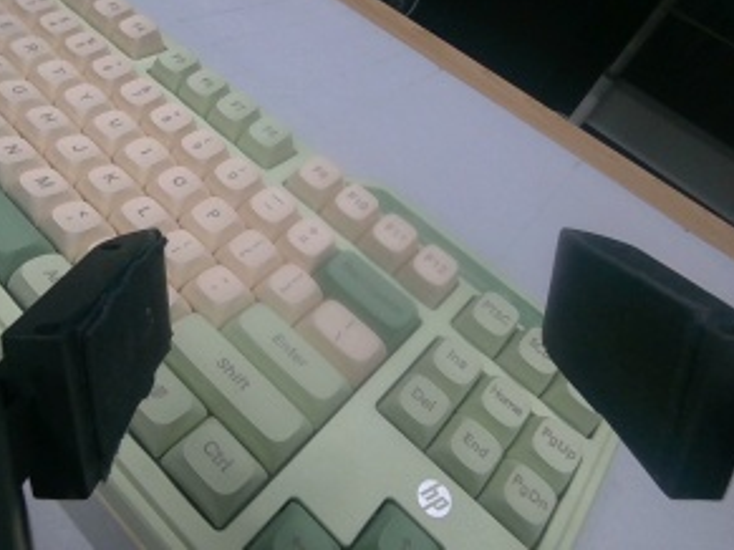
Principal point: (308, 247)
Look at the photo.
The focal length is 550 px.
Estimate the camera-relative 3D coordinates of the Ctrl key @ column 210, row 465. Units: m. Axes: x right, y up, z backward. (-0.024, -0.054, -0.135)
